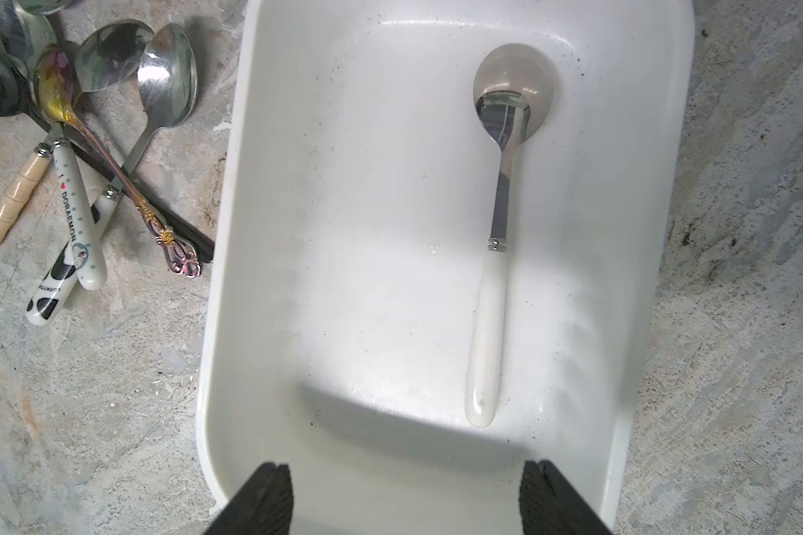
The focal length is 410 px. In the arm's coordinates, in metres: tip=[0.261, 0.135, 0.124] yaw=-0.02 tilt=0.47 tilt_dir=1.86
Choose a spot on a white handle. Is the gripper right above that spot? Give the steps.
White handle: pixel (482, 385)
Where the gripper would land: (431, 351)
Offset right in the picture ~ 0.026 m
Offset up in the picture ~ -0.012 m
Picture right, in the arm's axes = (cos(yaw), sin(yaw)) = (cos(-0.02), sin(-0.02)) = (1.000, -0.020)
Picture up, in the arm's axes = (-sin(yaw), cos(yaw)) = (0.020, 1.000)
Move = offset right * picture right + offset up * picture up = 0.026 * (1.000, -0.020) + (-0.012) * (0.020, 1.000) = (0.026, -0.013) m
Goal = tip + move = (0.261, 0.135) + (0.026, -0.013) = (0.287, 0.122) m
Distance to move = sqrt(0.026**2 + (-0.013)**2) = 0.029 m
Lined up (within 0.02 m)? 0.029 >= 0.02, so no
